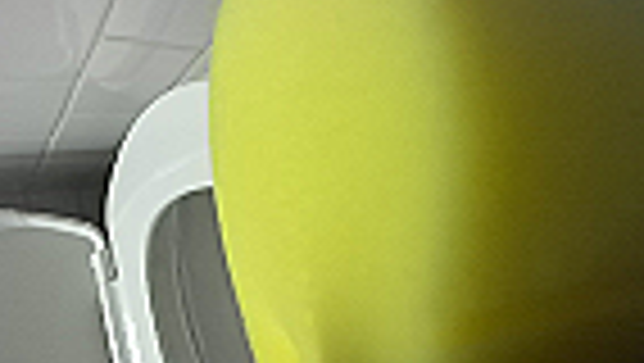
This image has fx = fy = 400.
What's the distance to the raised lid near (24, 310) from the camera position in metres?
0.443
What's the distance to point (47, 20) from the camera position in metres?
0.259
What's the distance to point (142, 20) from the camera position in metres?
0.286
What's the distance to point (156, 174) from the camera position in metres?
0.373
